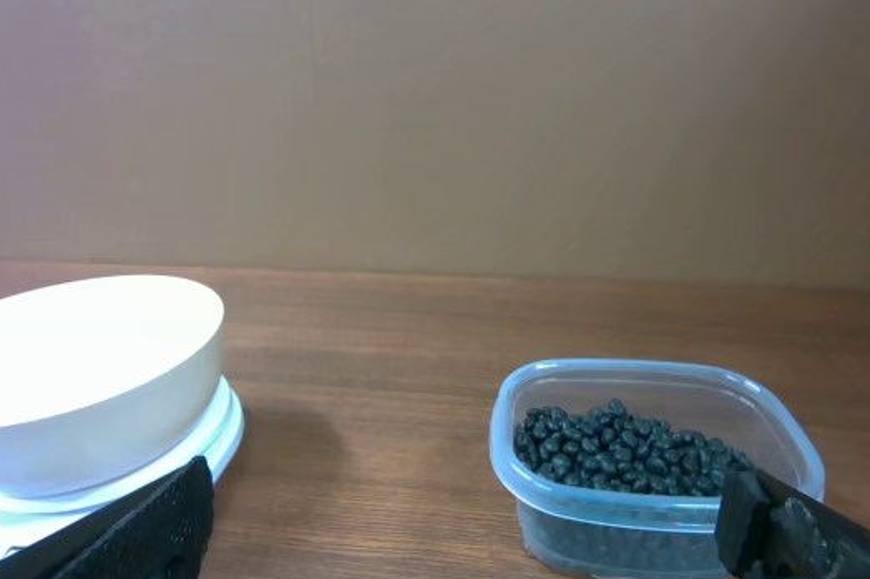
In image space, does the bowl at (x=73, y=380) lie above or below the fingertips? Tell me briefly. In the picture, the bowl at (x=73, y=380) is above the fingertips.
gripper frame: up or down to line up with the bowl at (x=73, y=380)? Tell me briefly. The gripper should go down.
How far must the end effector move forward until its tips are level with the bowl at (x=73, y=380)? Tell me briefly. About 22.8 cm.
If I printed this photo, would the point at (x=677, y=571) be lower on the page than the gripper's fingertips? Yes.
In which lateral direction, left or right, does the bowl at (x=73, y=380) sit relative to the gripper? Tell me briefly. Left!
